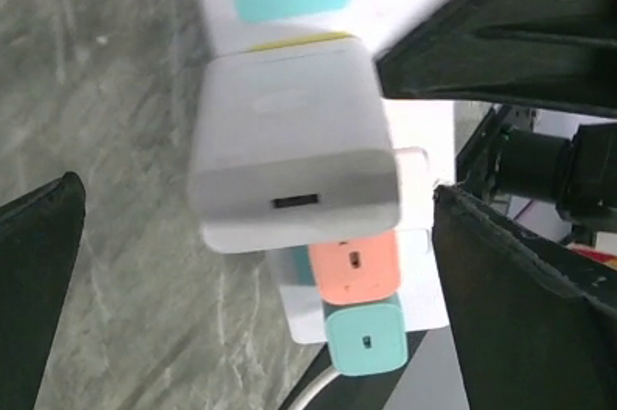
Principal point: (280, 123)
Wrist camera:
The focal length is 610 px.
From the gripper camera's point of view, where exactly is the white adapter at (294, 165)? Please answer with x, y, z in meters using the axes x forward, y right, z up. (0.148, 0.003, -0.010)
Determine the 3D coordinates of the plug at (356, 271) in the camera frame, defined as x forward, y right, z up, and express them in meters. (0.193, 0.024, -0.047)
